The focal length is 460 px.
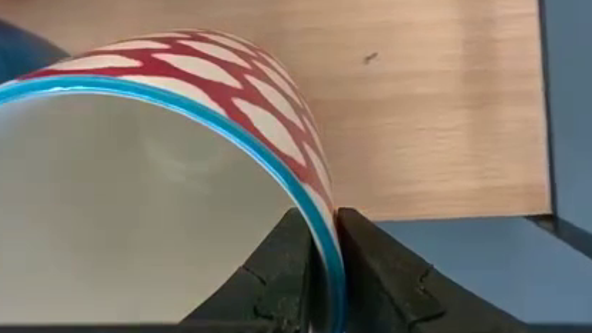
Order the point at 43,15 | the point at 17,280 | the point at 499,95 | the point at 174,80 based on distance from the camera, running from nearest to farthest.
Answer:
the point at 174,80, the point at 17,280, the point at 499,95, the point at 43,15

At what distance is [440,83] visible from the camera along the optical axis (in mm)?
182

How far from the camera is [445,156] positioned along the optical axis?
185 mm

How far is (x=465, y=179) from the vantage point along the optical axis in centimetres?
18.4

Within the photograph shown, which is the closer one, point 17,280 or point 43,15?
point 17,280

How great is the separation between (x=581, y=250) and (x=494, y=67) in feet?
0.341

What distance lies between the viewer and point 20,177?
4.29 inches

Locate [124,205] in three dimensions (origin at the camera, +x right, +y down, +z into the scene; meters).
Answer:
(-0.050, 0.011, 0.133)

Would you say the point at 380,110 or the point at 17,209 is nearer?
the point at 17,209

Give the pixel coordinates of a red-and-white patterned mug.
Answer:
[177,143]

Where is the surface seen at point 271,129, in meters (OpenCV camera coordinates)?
(-0.005, -0.007, 0.086)

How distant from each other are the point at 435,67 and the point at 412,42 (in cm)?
1.4

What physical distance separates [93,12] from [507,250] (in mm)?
225

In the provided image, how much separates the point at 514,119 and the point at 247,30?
113 millimetres

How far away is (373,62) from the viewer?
186 mm

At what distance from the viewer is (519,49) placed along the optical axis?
0.577 feet

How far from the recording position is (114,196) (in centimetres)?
13.1

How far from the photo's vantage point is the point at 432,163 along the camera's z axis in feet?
0.610
